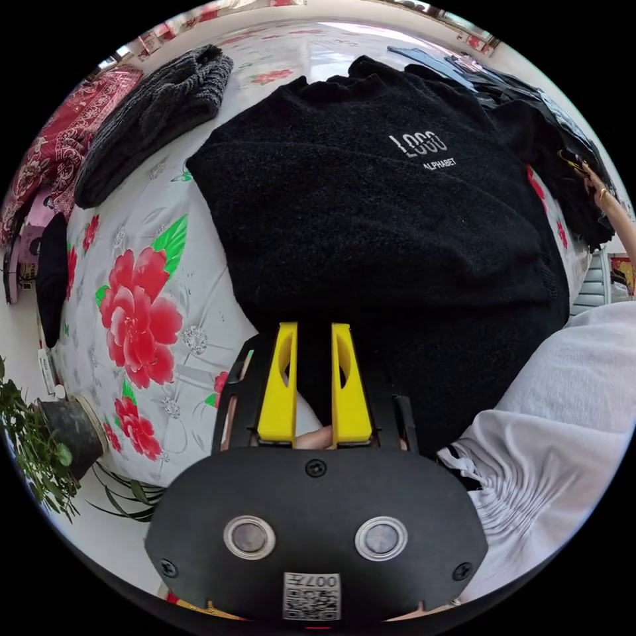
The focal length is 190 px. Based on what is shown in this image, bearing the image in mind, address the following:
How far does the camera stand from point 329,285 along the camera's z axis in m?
0.153

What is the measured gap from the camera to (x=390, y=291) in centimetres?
16.3

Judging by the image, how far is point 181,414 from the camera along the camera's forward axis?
0.213 m

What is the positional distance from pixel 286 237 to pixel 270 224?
22mm

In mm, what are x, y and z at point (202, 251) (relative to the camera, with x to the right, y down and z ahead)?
(-146, -88, 195)

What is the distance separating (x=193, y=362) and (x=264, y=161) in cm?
25.0

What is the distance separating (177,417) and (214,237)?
0.266 metres

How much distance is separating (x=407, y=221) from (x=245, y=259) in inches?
6.51

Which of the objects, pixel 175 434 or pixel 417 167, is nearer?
pixel 417 167

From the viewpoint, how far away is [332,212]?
0.162 m

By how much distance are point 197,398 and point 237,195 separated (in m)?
0.252

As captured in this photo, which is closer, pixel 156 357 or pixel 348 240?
pixel 348 240

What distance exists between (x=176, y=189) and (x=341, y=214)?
0.255m

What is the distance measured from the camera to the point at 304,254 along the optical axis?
149mm

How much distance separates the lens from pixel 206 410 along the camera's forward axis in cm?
21.2

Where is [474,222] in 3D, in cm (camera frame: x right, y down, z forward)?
(19.4, -12.6, 16.6)

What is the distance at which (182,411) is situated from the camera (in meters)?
0.213

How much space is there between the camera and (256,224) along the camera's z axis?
0.155 m

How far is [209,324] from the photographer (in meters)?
0.203

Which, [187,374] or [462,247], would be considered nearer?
[462,247]

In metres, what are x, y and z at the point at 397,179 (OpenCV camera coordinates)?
(0.089, -0.163, 0.166)
